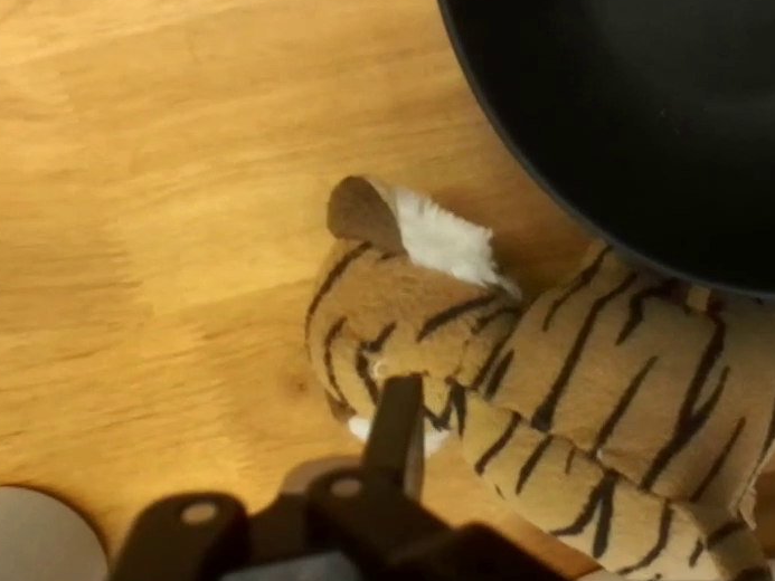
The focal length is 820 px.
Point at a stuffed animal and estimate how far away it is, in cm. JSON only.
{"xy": [611, 384], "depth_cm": 18.0}
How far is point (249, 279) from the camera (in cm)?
24.8
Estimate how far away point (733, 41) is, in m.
0.227
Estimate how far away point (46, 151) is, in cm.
23.5
